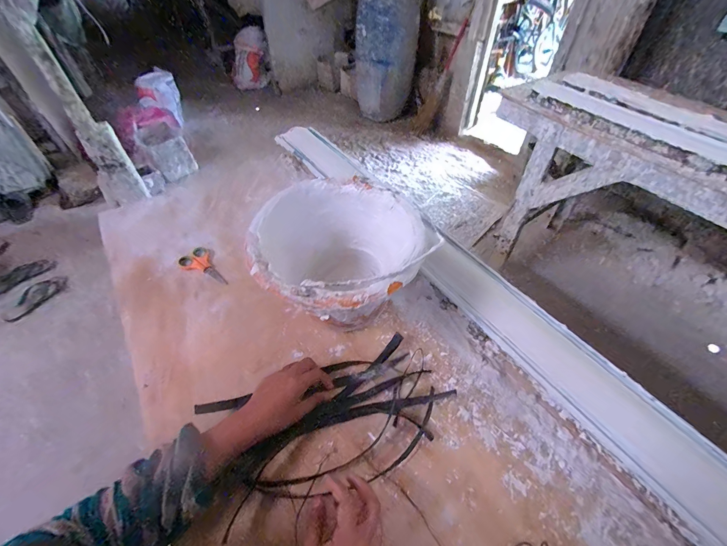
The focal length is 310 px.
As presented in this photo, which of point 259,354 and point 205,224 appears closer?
point 259,354

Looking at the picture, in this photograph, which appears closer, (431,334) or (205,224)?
(431,334)

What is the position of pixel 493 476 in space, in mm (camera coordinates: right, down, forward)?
(166, 260, 403)

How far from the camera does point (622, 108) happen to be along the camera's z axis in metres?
1.07

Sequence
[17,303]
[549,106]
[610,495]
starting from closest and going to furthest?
[610,495] → [549,106] → [17,303]

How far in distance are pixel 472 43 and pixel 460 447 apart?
8.869ft

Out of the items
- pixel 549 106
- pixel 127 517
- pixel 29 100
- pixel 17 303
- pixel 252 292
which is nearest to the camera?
pixel 127 517

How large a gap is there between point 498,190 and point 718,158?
1.33 metres

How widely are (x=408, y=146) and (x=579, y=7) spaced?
4.269 ft

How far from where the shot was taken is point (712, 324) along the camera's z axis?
1582 millimetres

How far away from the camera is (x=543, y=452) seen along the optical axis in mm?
418

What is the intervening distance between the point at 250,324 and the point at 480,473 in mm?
402

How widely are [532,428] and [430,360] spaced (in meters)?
0.16

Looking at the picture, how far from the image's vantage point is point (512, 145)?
7.870ft

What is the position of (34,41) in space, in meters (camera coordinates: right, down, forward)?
(-1.198, -0.840, 1.140)

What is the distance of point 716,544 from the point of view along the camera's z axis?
341 mm

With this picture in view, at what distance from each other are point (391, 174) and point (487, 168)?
2.354 feet

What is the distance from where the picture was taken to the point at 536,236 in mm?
1951

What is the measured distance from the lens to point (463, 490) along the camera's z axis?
0.39 meters

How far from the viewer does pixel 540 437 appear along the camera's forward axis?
1.409ft

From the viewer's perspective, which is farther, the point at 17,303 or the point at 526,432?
the point at 17,303

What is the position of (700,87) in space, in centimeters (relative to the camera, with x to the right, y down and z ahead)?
(165.3, -90.8, 154.7)

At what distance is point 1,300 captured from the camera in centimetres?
149.5
